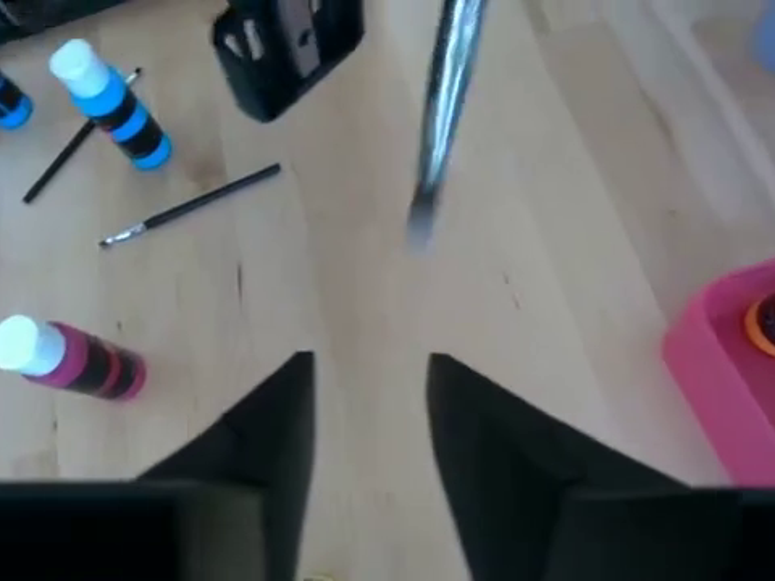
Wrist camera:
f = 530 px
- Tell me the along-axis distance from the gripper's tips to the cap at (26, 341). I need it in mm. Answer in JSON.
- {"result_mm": 128}
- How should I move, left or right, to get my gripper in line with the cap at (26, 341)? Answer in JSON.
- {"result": "left"}
